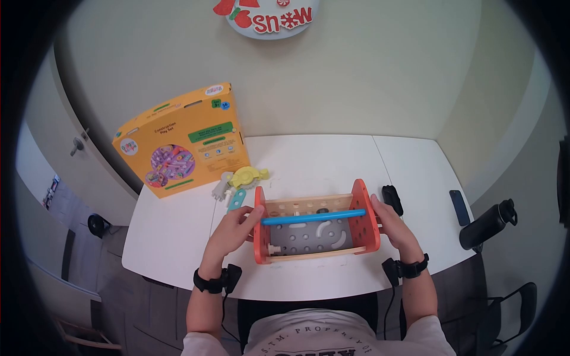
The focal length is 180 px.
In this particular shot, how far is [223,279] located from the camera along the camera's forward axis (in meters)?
0.330

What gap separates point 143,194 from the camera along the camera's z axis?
0.569 m

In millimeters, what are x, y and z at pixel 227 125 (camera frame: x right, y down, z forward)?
(-180, -155, 462)

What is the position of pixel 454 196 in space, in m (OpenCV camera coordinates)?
(0.688, 0.062, 0.558)

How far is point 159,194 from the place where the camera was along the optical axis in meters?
0.552

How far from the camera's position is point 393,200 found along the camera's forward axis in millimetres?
540

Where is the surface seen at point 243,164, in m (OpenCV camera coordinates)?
(-0.165, -0.058, 0.589)

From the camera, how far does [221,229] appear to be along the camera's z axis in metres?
0.334

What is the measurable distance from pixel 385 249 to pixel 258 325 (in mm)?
447

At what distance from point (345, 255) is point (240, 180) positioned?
15.43 inches

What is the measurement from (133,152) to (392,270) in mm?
762

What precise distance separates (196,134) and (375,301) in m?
0.831

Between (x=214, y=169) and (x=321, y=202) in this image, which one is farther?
(x=214, y=169)

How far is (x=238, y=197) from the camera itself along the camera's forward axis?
1.872 feet

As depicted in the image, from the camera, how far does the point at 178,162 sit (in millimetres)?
493

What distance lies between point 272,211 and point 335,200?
16.9 cm

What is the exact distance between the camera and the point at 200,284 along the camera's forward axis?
0.288 m

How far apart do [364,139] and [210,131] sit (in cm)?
59.6

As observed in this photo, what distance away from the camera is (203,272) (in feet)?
0.961
